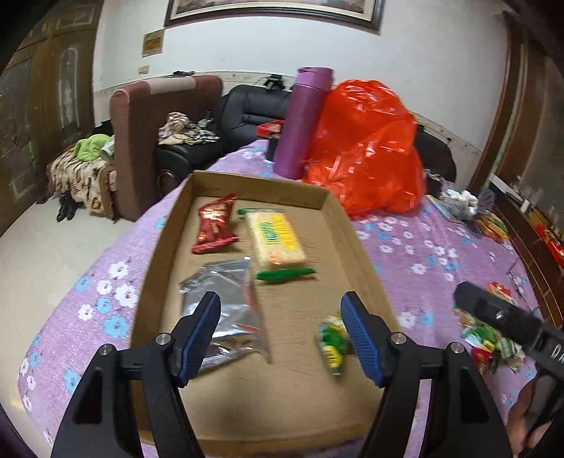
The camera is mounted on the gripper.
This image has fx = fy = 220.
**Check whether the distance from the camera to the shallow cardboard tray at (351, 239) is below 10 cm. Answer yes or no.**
No

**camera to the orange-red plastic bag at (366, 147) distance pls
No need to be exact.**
30 cm, roughly.

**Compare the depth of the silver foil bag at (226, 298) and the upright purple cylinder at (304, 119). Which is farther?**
It would be the upright purple cylinder.

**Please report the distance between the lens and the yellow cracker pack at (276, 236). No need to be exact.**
23 cm.

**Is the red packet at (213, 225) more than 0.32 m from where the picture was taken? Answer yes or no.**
No

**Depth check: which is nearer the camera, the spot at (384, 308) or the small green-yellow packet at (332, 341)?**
The small green-yellow packet at (332, 341) is nearer.

